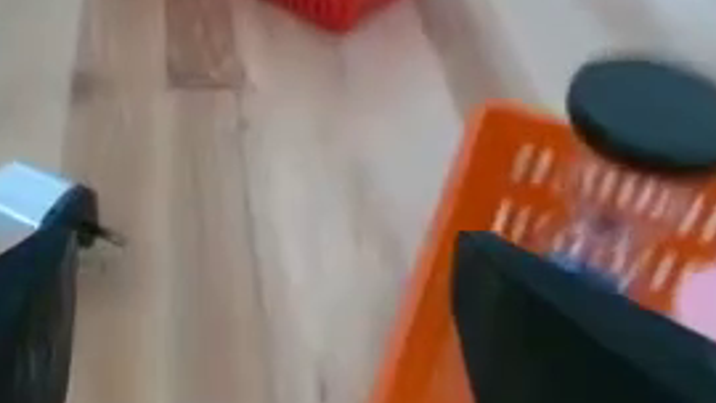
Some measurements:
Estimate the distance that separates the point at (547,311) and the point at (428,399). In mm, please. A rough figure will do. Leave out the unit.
209
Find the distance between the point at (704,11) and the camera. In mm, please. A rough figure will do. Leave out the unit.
499
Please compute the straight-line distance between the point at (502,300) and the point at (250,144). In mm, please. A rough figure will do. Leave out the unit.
278
